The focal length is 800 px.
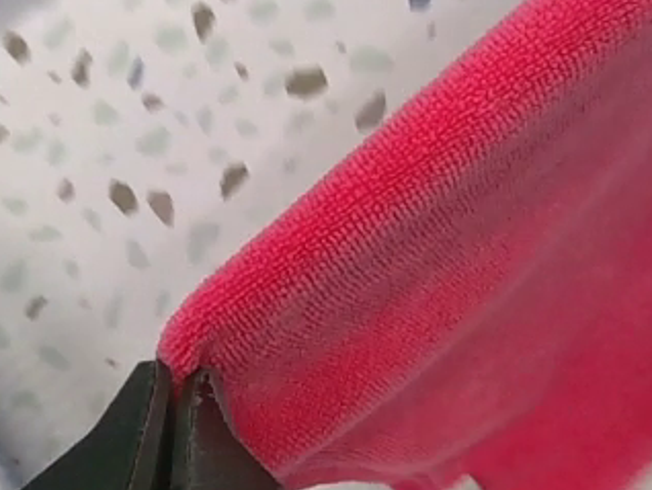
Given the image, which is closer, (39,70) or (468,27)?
(468,27)

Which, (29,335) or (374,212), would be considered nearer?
(374,212)

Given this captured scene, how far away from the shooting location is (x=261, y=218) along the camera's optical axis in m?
0.401

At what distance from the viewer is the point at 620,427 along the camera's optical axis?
0.347 meters

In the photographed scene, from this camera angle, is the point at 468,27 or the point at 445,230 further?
the point at 468,27

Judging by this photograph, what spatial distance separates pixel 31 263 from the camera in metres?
0.416

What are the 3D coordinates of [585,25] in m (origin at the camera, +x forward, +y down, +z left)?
(0.141, -0.037, -0.043)

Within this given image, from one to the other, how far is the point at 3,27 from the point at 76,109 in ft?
0.254

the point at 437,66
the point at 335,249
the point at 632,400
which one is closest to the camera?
the point at 335,249

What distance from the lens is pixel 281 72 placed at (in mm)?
416

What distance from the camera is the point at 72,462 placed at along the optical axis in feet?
0.307

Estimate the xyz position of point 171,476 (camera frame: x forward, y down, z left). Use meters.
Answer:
(0.093, 0.028, 0.018)

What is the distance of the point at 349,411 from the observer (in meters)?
0.171

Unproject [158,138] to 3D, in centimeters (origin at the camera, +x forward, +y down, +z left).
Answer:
(41.9, -5.7, 8.9)

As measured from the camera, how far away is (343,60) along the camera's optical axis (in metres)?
0.412

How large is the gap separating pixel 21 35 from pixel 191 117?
123 mm

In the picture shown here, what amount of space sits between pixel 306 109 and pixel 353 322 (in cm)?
27.0

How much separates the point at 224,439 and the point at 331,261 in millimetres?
42

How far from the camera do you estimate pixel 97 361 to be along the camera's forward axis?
0.399 metres

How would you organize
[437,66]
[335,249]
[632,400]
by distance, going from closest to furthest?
[335,249], [632,400], [437,66]

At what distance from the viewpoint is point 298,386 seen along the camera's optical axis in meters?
0.156

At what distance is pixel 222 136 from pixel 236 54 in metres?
0.046

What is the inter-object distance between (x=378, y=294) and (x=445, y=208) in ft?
0.066
